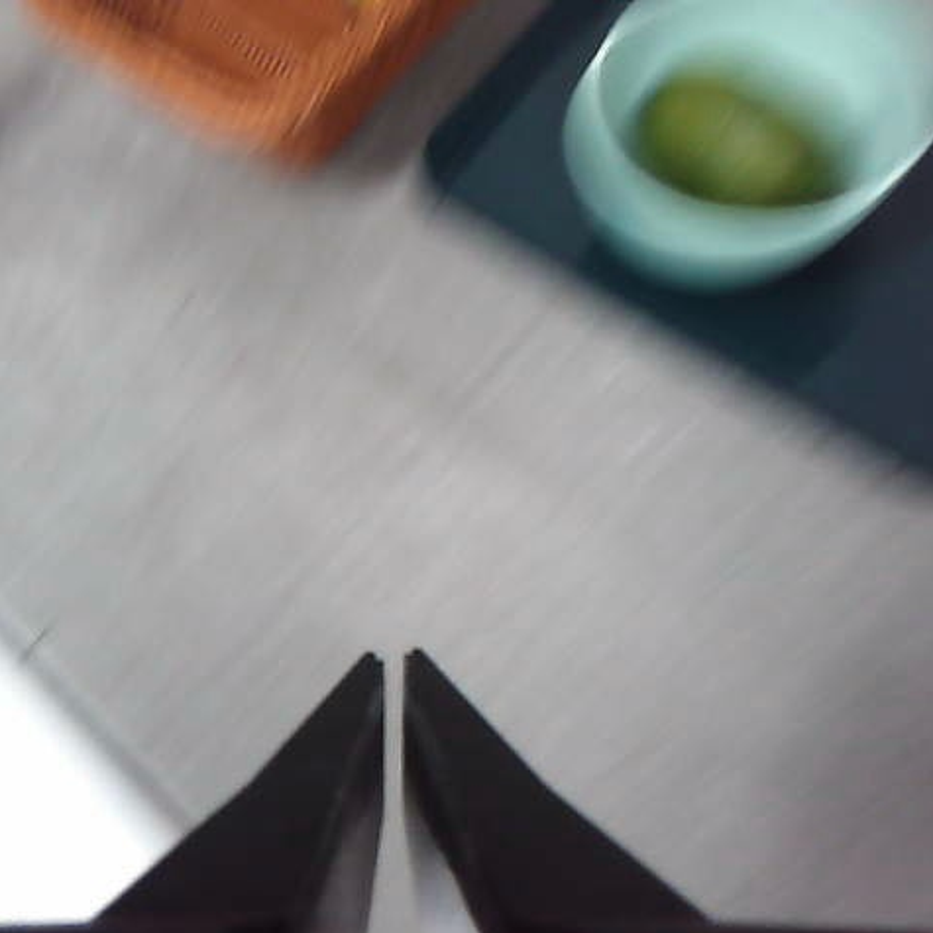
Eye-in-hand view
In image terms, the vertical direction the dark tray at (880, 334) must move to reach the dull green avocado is up.
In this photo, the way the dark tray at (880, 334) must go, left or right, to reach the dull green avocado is left.
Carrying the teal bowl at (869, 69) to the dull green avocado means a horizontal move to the left in the frame.
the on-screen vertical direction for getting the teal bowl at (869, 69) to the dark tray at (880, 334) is down
